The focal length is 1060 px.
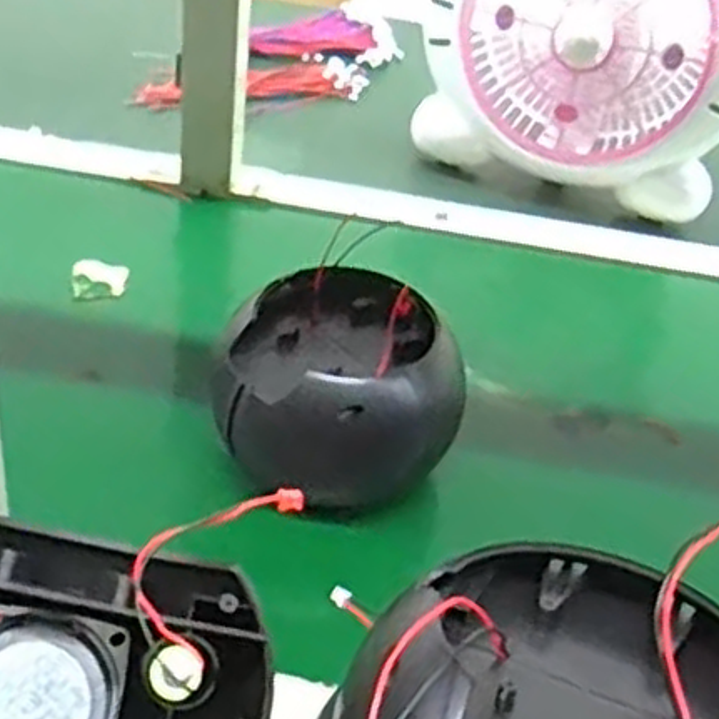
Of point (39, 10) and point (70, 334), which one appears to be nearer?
point (70, 334)

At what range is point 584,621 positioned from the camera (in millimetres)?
342

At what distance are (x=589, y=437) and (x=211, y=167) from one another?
1.396ft

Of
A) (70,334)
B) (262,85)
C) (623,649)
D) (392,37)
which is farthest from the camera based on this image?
(392,37)

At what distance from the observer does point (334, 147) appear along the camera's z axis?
35.73 inches

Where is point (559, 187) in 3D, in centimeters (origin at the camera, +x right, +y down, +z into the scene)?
(16.7, -14.3, 88.1)

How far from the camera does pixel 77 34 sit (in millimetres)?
1110

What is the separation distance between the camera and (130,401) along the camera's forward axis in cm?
62.9

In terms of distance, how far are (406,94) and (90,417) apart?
0.510 meters

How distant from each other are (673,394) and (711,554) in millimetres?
261

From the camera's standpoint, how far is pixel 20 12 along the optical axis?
1.094m

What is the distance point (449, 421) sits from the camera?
553 millimetres

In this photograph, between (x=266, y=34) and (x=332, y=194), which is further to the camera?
(x=266, y=34)

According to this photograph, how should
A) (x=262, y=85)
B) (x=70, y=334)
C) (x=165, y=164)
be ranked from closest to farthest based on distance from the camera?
(x=70, y=334) < (x=165, y=164) < (x=262, y=85)

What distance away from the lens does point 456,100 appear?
33.17 inches

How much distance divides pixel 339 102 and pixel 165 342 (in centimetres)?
41.5

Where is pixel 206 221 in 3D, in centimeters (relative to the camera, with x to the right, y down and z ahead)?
(-11.8, -10.7, 81.0)

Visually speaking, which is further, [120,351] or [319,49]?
[319,49]

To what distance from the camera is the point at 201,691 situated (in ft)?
1.016

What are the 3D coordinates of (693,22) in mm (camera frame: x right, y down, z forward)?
(243, -245, 766)

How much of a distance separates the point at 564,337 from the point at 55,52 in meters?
0.597

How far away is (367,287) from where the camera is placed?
0.572 meters

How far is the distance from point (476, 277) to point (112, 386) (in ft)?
1.231
